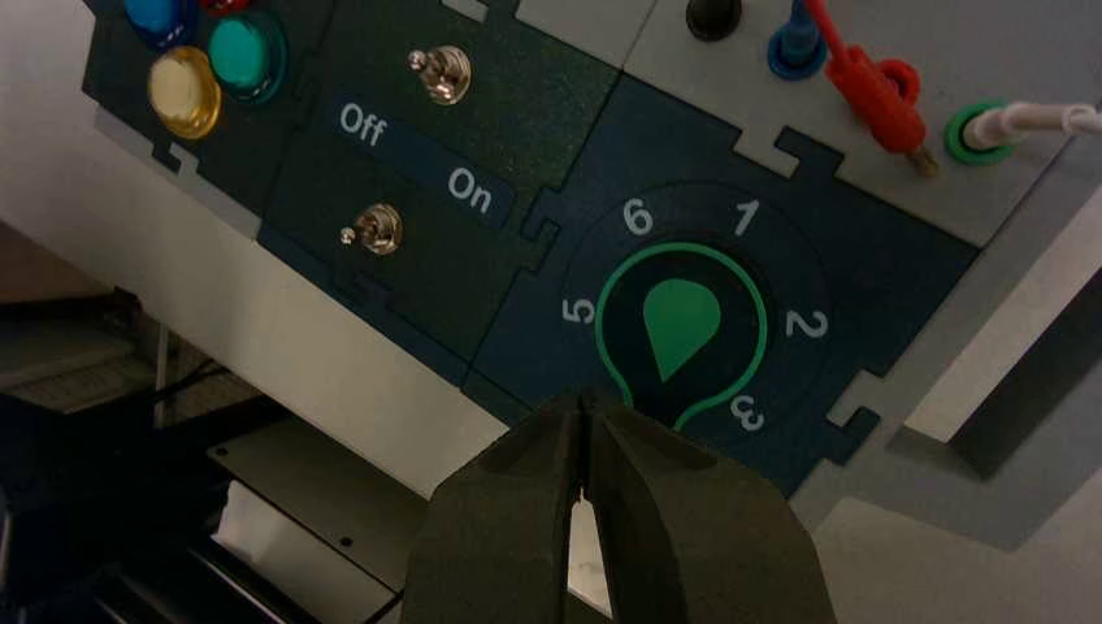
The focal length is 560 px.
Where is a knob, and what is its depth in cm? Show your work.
Location: (680, 325)
Endpoints: (634, 255), (729, 398)
Apparent size = sqrt((729 - 634)**2 + (398 - 255)**2) = 172 px
True size ~ 4.1 cm
Distance from the camera = focal length * true size / apparent size = 560 * 4.1 / 172 = 13.3 cm
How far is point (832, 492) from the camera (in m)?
0.145
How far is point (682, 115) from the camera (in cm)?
14.6
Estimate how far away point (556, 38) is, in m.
0.156
